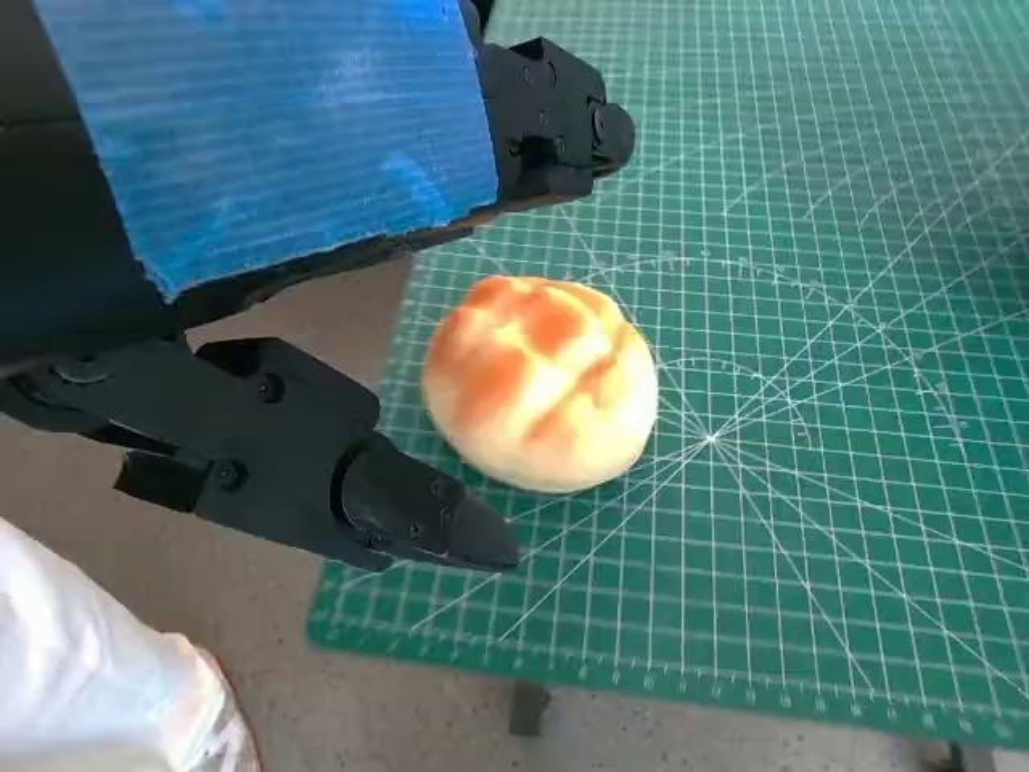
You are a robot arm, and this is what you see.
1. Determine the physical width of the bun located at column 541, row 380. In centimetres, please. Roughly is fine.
7 cm.
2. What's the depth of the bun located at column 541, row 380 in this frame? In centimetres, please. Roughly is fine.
18 cm.
